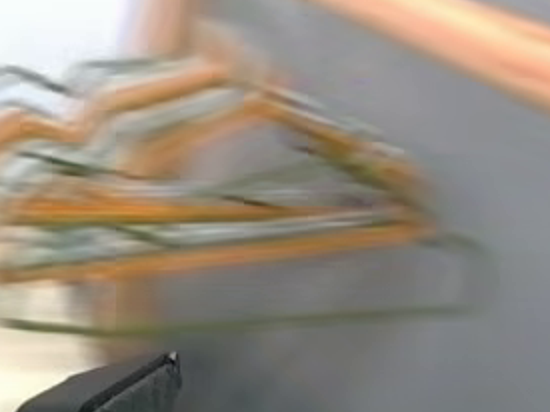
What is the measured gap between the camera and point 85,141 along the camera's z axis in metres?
0.446

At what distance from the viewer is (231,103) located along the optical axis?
46.2 cm

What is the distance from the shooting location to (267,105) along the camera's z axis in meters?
0.464

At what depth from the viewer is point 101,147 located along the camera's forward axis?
0.436 meters

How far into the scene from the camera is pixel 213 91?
0.471 meters

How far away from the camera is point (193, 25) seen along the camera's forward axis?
526 millimetres

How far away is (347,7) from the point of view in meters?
0.377
